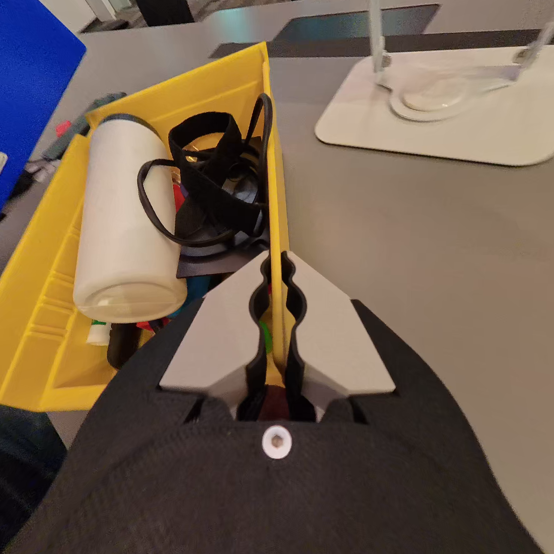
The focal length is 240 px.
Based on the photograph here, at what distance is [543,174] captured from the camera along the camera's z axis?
200 mm

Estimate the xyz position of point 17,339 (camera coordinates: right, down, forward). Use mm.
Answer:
(-195, 47, 181)

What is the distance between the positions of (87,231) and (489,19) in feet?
1.642

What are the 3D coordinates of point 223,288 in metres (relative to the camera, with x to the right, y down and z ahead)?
(-0.022, 0.005, 0.100)

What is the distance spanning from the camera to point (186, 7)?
2.618ft

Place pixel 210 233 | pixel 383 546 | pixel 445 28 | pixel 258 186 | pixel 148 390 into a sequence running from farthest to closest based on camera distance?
pixel 445 28 → pixel 210 233 → pixel 258 186 → pixel 148 390 → pixel 383 546

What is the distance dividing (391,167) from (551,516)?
0.267 m

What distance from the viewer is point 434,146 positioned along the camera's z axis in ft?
0.783

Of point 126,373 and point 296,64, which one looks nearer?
point 126,373

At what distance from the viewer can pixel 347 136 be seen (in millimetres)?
280

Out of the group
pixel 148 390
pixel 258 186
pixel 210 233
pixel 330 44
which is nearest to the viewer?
pixel 148 390

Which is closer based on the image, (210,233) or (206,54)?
(210,233)

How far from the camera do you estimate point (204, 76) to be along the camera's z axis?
0.238 meters

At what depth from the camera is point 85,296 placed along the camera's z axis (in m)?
0.157

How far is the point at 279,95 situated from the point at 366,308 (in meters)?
0.391

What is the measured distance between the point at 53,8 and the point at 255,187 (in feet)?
17.884

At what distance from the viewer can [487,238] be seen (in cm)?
19.3

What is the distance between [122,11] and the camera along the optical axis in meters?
3.604

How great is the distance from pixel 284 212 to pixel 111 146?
0.512 ft

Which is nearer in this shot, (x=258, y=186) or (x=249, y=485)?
(x=249, y=485)

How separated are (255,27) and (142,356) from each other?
666mm

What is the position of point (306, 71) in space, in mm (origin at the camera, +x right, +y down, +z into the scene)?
(45, -310, 365)

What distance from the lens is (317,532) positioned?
0.039 m
